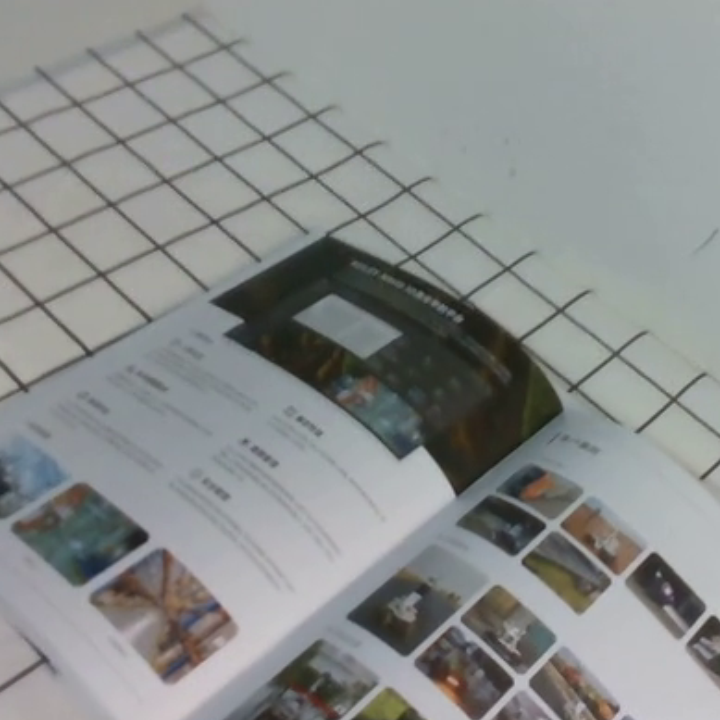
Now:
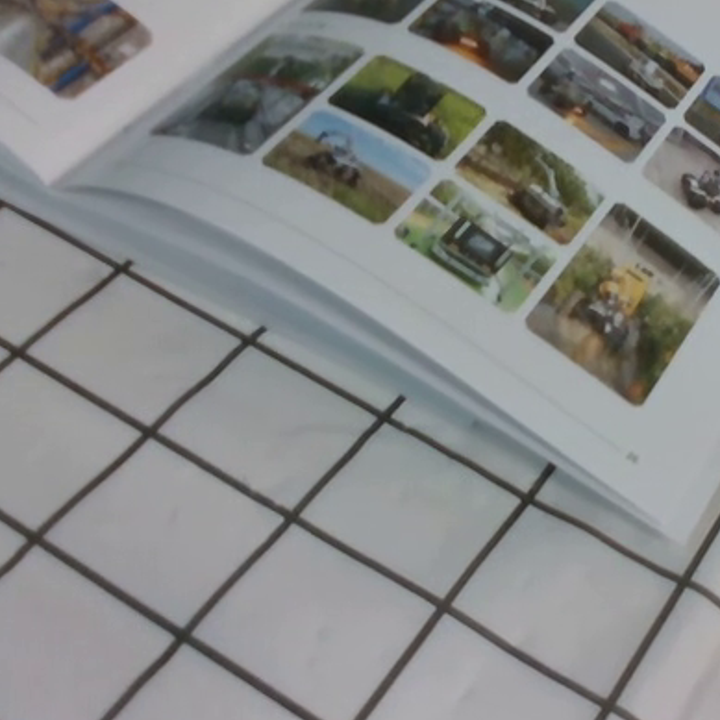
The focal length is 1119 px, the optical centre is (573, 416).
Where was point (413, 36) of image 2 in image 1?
[416, 670]
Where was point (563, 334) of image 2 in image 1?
out of view
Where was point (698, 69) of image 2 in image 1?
[615, 709]
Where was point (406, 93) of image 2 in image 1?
out of view
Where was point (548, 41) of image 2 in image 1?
[510, 683]
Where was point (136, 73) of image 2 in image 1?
[219, 661]
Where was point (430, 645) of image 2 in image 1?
out of view
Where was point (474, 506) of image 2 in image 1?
out of view
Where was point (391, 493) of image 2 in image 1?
out of view
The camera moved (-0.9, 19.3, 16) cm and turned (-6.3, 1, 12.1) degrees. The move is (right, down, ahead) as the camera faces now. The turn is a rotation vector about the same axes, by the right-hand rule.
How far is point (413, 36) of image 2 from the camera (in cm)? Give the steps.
Match in image 1: (416, 670)
Lens distortion: small
Without the rotation = (416, 670) rotated by (6.3, -1, -12.1) degrees = (442, 573)
Parallax in y = 573 − 36 = 537 px
Pixels from centre = 573 − 416 = 157 px
Depth = (focal length × move down − pixels from centre × move ahead) ÷ parallax = (1119 × 19.3 − 157 × 16) ÷ 537 = (21596.7 − 2512) ÷ 537 = 19084.7 ÷ 537 = 35.5 cm
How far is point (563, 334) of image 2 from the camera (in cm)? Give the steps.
Match in image 1: out of view, so can't triangulate
Depth by eye ≈ 31.8 cm
